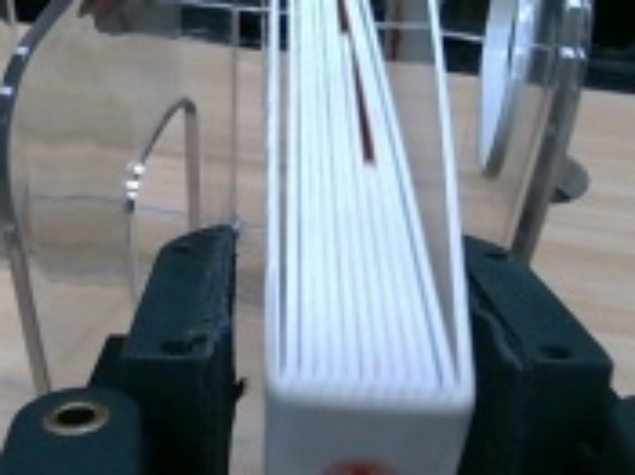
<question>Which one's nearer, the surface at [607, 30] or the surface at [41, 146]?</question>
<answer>surface at [41, 146]</answer>
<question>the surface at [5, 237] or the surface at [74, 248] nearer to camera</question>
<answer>surface at [5, 237]</answer>
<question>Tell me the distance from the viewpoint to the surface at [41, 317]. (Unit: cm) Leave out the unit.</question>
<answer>13.7</answer>
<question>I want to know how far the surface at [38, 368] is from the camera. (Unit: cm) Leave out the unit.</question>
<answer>14.3</answer>
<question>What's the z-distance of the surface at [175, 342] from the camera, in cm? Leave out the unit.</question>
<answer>7.7</answer>
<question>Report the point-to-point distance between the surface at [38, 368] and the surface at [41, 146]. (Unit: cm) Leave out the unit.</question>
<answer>4.2</answer>
